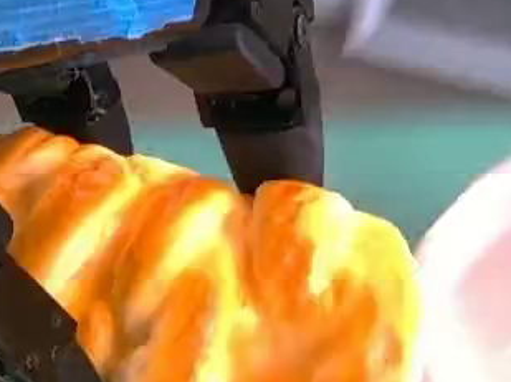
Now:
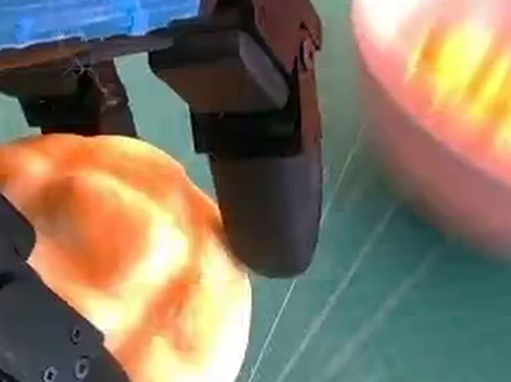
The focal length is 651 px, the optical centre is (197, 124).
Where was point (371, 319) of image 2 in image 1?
out of view
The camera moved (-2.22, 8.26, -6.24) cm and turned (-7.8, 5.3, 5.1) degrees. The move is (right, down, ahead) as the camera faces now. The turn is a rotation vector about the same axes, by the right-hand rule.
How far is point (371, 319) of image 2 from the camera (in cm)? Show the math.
Same point in image 1: out of view, so can't triangulate
Depth by eye ≈ 28.3 cm
